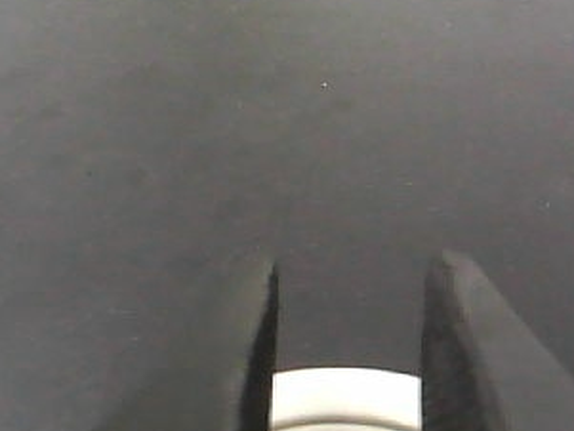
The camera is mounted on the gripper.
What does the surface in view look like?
Plain, dark grey

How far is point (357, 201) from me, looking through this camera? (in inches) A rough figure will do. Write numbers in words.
Thirteen inches.

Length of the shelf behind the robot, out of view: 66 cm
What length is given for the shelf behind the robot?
The shelf's length is given as 66 cm.

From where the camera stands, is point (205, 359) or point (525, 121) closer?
Point (205, 359).

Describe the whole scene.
A wrist or gripper camera looks out over a dark grey surface with a few tiny pale specks on it. Two dark gripper fingers reach in from the bottom, and a white, curved-edged part can be seen between them at the bottom edge. No other objects are on the surface.

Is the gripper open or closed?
The gripper is open.

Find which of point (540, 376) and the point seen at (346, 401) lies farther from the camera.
The point seen at (346, 401).

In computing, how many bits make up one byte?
Eight bits

